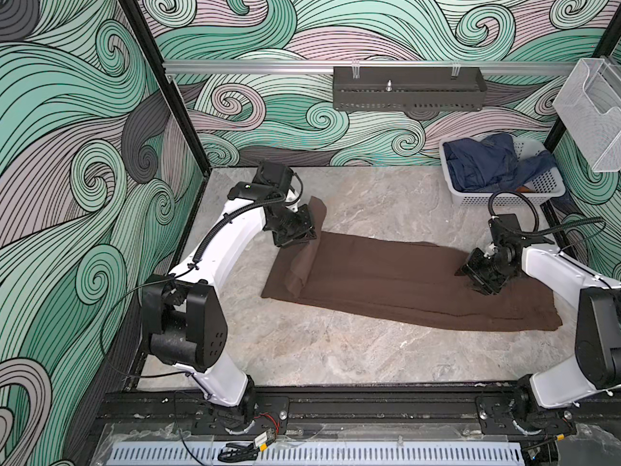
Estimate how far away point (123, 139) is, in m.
0.851
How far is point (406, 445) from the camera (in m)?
0.715
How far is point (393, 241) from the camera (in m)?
1.046
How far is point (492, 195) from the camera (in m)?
0.855
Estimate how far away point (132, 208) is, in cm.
88.5
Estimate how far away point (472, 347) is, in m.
0.851
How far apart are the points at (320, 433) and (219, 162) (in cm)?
92.6
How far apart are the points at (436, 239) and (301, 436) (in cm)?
61.7
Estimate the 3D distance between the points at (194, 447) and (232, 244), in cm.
49.8
